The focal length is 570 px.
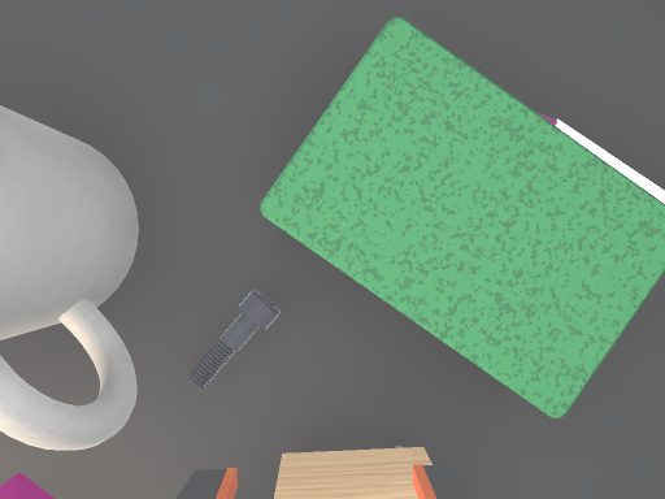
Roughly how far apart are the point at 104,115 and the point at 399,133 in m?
0.105

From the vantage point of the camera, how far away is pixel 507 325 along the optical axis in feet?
0.545

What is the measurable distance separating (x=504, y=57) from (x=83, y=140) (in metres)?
0.150

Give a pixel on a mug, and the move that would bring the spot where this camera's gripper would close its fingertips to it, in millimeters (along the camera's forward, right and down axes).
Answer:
(59,274), offset (16, -68, -45)

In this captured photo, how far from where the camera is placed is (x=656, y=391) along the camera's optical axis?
0.661ft

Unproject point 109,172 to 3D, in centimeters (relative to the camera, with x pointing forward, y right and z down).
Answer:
(18.5, -7.3, -2.5)

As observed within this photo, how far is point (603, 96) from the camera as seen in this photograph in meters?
0.201

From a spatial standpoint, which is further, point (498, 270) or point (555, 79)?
point (555, 79)

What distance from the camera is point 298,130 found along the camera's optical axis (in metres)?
0.199

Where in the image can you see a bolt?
(235, 337)

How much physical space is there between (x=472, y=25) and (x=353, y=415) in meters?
0.143

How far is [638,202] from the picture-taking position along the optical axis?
167 millimetres

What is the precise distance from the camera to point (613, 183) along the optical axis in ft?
0.547

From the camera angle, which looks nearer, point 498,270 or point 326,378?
point 498,270

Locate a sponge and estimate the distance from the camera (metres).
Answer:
(473, 217), 0.166 metres

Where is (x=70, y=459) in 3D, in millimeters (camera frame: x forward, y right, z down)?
(197, -91, 73)

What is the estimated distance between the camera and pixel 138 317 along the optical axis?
0.649 ft

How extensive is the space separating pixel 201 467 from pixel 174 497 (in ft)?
0.046

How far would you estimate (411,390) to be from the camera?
20.0cm
